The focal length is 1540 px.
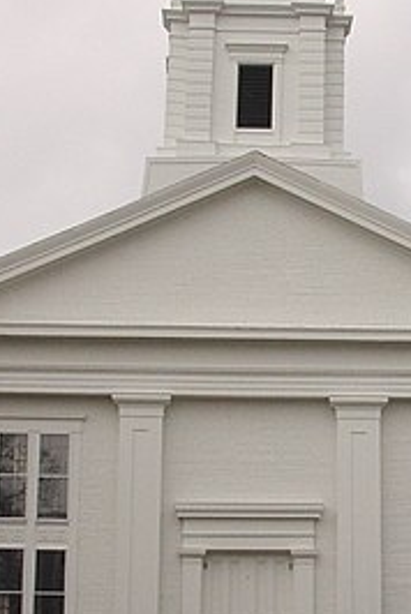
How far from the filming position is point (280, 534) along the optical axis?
108 feet

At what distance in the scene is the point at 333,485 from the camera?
1316 inches

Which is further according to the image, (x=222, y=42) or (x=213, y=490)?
(x=222, y=42)

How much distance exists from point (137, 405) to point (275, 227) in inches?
205

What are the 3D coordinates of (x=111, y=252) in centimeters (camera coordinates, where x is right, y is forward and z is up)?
(-209, 3491, 121)

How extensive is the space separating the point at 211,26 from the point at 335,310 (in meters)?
10.5

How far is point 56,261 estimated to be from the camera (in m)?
34.5

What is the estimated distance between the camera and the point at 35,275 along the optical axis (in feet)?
113

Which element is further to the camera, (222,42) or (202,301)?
(222,42)

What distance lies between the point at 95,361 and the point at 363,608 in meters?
7.91

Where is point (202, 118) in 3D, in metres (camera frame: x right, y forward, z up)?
(-0.08, 40.32, 4.88)

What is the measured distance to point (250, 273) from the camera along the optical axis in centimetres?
3489

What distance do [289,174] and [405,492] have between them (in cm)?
762

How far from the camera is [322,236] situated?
3499cm

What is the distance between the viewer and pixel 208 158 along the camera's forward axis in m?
39.4

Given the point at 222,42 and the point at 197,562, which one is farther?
the point at 222,42

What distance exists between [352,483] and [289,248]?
5596 mm

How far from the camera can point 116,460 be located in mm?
33556

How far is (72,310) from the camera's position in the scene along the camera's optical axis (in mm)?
34508

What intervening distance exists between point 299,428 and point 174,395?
9.32ft

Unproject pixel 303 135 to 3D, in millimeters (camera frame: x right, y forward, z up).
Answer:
(2547, 40134, 4456)
